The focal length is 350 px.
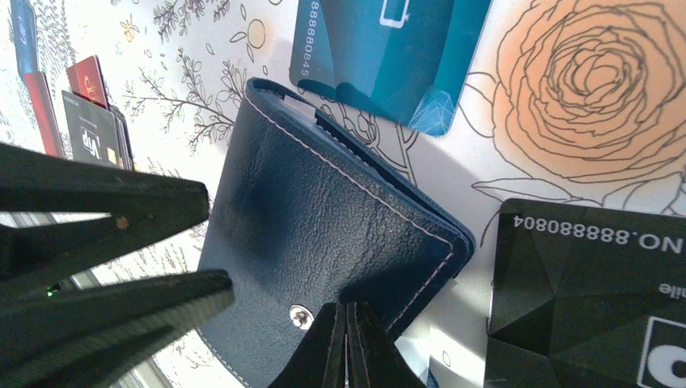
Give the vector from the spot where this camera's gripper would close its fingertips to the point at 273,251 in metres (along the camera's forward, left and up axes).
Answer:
(0.008, 0.023, 0.018)

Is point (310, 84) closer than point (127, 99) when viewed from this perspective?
Yes

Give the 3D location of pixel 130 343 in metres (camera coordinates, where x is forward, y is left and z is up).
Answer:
(0.086, 0.053, -0.036)

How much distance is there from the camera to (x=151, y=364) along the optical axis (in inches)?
10.57

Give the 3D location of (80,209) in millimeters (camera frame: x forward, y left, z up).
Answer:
(85, 65, -3)

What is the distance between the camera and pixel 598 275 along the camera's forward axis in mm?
68

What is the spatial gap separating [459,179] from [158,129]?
0.15m

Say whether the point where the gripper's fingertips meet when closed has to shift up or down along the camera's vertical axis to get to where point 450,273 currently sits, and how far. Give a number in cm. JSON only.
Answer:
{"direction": "up", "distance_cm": 1.7}

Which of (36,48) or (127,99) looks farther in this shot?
(36,48)

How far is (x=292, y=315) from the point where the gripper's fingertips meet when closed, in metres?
0.02

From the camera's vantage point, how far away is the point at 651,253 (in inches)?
2.46

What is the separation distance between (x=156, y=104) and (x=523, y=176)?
0.531ft

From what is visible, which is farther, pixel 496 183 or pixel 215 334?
pixel 215 334

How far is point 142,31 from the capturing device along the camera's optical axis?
0.16m

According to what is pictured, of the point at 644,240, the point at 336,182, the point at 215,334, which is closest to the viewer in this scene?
the point at 644,240

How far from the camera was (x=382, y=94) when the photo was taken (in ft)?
0.29

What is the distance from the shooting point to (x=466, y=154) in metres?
0.08

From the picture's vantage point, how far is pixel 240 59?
0.12 metres

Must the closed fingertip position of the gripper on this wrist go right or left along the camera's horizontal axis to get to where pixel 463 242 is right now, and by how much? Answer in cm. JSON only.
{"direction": "right", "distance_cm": 2.4}

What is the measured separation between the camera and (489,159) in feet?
0.25

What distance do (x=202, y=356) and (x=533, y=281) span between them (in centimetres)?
19.2

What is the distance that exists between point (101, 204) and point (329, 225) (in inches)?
2.28

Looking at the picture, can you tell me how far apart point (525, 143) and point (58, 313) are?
97 mm

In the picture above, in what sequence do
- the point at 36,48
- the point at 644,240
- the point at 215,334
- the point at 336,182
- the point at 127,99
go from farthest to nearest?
the point at 36,48 → the point at 127,99 → the point at 215,334 → the point at 336,182 → the point at 644,240

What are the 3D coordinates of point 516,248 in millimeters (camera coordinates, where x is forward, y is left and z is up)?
(77, -38, -11)

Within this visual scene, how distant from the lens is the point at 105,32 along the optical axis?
0.18 m
